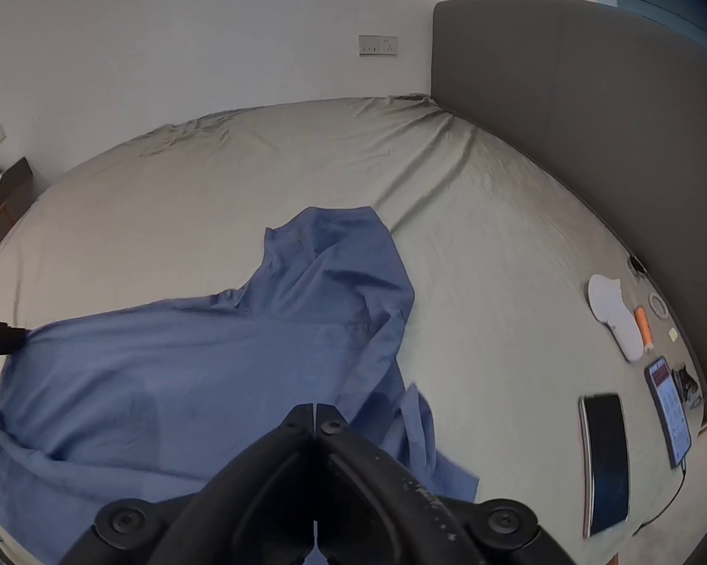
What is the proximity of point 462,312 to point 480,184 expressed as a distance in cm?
33.9

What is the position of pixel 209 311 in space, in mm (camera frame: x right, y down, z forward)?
(-163, 33, 279)

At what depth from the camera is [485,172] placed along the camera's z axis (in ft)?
1.77

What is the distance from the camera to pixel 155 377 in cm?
21.9

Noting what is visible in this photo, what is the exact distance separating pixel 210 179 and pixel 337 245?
1.240 ft

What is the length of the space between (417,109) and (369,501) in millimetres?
1164

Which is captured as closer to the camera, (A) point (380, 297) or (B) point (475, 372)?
(B) point (475, 372)

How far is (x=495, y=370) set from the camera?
0.25 metres

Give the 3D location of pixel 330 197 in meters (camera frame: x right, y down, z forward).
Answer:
(-0.037, -0.142, 0.441)

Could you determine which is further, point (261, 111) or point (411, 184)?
point (261, 111)

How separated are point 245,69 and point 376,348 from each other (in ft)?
4.11

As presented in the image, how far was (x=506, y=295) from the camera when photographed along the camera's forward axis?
0.31 metres

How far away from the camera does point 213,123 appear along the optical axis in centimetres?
85.7

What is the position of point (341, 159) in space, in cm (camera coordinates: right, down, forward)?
(-2.1, -26.6, 55.2)

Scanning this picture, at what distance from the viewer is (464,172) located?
20.90 inches

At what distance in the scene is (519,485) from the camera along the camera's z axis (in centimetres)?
16.9

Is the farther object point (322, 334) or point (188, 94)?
point (188, 94)

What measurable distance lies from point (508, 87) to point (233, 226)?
0.86 metres

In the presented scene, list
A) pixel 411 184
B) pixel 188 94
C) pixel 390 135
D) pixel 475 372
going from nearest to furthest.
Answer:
1. pixel 475 372
2. pixel 411 184
3. pixel 390 135
4. pixel 188 94

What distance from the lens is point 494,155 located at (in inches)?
24.38

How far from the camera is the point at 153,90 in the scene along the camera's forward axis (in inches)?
31.12

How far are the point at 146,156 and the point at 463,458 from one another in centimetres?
111.6

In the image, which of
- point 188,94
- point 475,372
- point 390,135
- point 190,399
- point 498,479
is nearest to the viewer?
point 498,479
